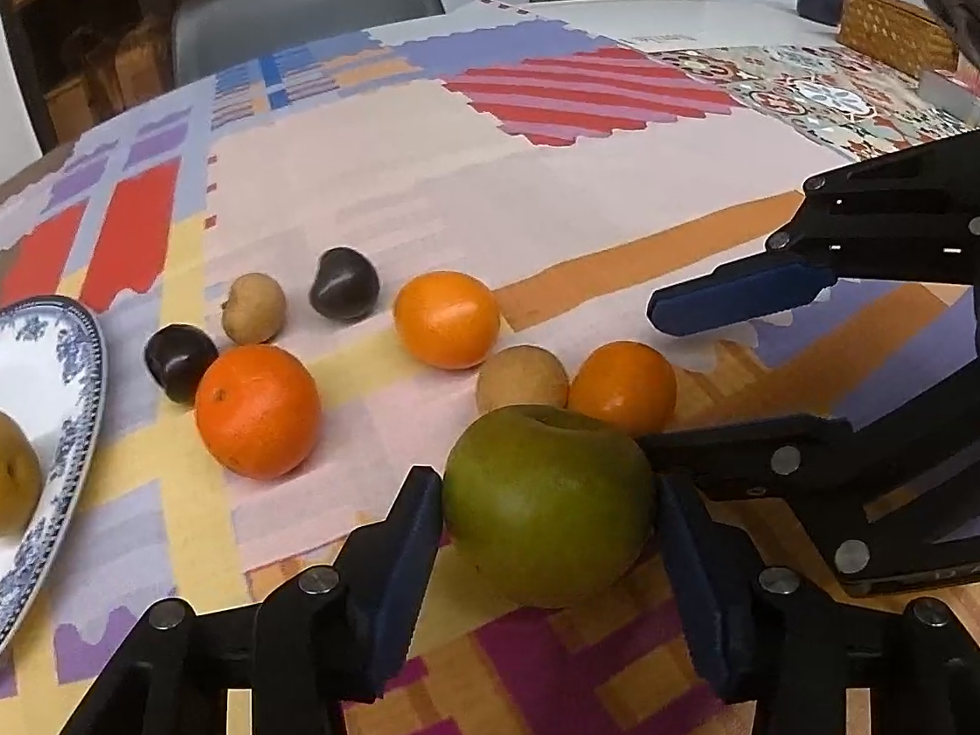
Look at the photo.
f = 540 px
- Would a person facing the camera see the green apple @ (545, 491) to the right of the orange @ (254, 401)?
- no
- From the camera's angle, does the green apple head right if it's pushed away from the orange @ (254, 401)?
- yes
